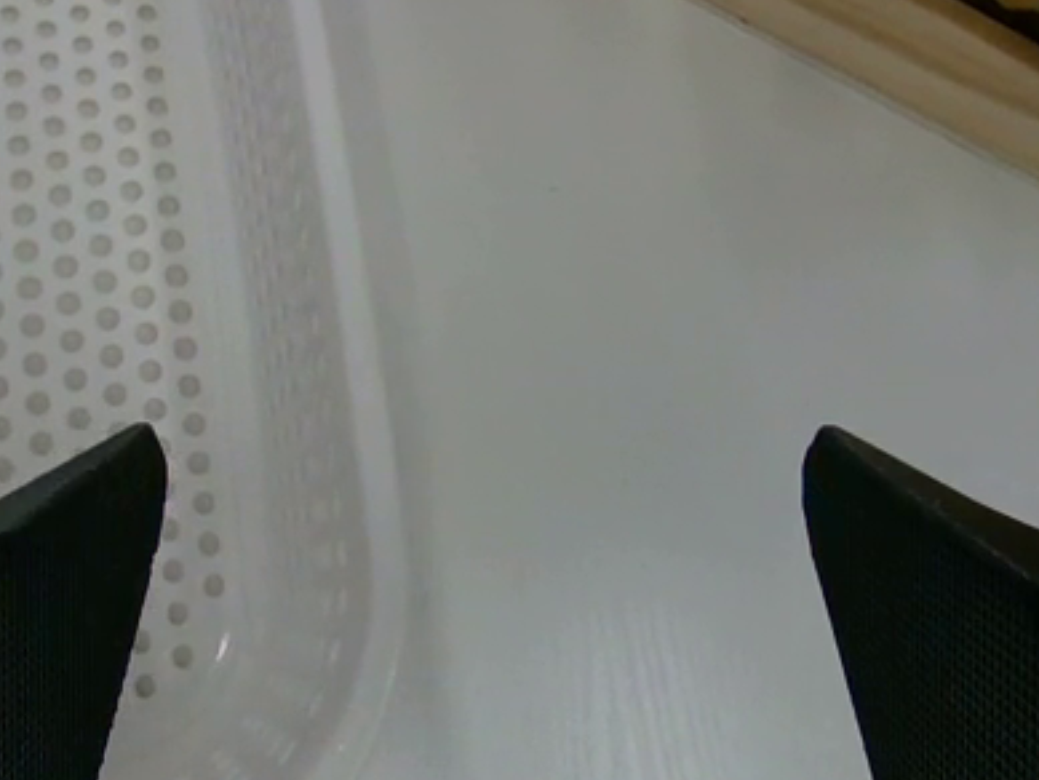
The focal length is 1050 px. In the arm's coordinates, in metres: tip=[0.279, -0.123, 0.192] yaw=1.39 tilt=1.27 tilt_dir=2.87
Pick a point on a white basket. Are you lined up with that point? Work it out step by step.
White basket: pixel (1, 196)
Where the gripper would land if it went straight down: (374, 562)
Gap right in the picture: about -0.106 m
Gap up in the picture: about 0.117 m
Picture right, in the arm's axes = (cos(yaw), sin(yaw)) = (cos(1.39), sin(1.39)) = (0.180, 0.984)
Picture up, in the arm's axes = (-sin(yaw), cos(yaw)) = (-0.984, 0.180)
Move = gap right * picture right + gap up * picture up = -0.106 * (0.180, 0.984) + 0.117 * (-0.984, 0.180) = (-0.134, -0.083) m
New position = tip + move = (0.279, -0.123) + (-0.134, -0.083) = (0.145, -0.206) m
Distance to move = sqrt((-0.134)^2 + (-0.083)^2) = 0.158 m
Lined up (within 0.02 m)? 0.158 >= 0.02, so no
